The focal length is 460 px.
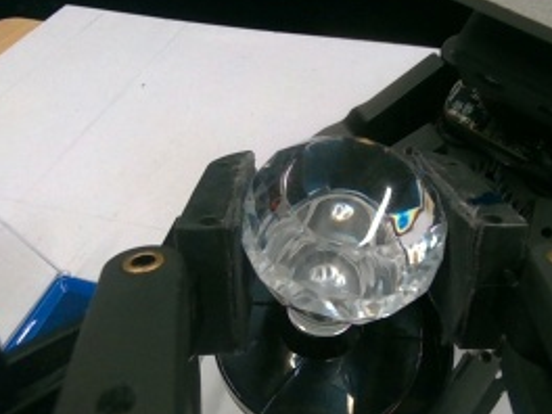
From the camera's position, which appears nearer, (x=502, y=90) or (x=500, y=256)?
(x=500, y=256)

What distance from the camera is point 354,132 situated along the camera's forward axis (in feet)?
0.503

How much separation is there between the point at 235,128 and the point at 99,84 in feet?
0.477

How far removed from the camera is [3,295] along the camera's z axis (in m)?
0.273

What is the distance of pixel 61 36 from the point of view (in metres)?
0.490

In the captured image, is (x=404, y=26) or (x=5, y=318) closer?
(x=5, y=318)

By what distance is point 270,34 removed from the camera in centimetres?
47.6

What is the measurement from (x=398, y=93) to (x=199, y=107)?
26.9 centimetres

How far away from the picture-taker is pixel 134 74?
17.14 inches

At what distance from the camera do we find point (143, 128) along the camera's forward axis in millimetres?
377

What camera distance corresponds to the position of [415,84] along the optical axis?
149mm

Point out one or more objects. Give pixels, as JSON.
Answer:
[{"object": "faceted clear crystal knob", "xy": [341, 228]}]

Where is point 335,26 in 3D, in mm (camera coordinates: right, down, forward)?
(110, -332, 835)

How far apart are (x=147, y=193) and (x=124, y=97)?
0.420 ft

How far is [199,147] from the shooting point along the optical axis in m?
0.357

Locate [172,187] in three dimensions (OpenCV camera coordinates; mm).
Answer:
(-72, -14, 328)

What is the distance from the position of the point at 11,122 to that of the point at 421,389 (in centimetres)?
39.4

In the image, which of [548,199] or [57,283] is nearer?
[548,199]
